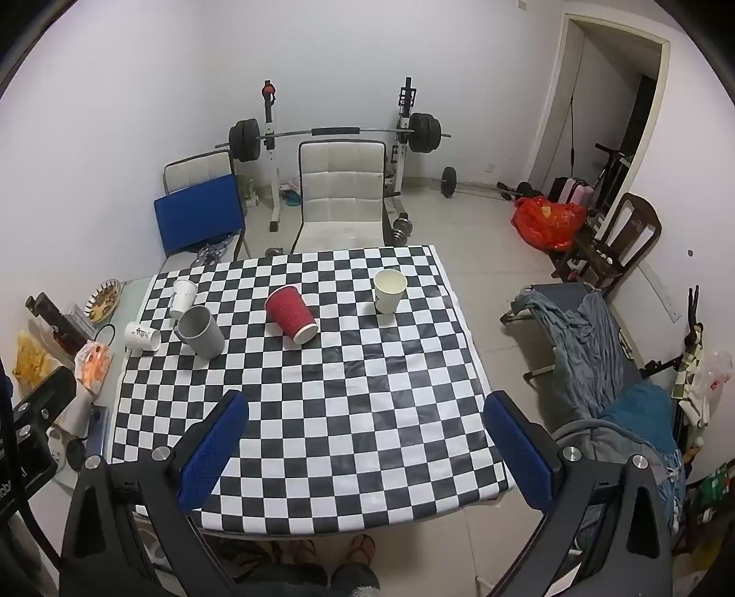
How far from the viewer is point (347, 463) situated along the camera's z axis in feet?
1.563

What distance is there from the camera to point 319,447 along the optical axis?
0.492m

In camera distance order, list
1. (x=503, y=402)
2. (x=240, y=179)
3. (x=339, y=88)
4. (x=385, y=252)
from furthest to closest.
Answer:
(x=240, y=179) > (x=339, y=88) > (x=385, y=252) > (x=503, y=402)

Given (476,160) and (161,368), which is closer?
(161,368)

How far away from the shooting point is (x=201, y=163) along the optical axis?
113.4 centimetres

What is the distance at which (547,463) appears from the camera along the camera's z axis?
6.5 cm

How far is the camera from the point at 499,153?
2328 mm

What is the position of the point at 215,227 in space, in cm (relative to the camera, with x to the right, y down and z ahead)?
(-77.6, -44.1, 127.3)

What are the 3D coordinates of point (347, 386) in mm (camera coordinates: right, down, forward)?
(-36, 154, 572)

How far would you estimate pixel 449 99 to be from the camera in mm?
1839

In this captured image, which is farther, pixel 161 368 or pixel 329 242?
pixel 329 242

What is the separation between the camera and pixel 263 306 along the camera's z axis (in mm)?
685

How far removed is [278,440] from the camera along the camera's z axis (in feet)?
1.617

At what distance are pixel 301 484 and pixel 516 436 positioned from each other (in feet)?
1.583

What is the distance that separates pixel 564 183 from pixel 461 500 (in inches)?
129.21

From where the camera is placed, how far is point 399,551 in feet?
2.847

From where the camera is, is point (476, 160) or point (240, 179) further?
point (476, 160)

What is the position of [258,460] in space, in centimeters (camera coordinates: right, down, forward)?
(-20.5, 28.5, 46.3)

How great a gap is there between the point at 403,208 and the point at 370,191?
1036 millimetres

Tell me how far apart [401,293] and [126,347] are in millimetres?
761

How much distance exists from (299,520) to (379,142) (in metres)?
1.391

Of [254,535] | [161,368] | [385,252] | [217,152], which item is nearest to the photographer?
[254,535]

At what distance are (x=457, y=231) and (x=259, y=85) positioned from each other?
1962mm
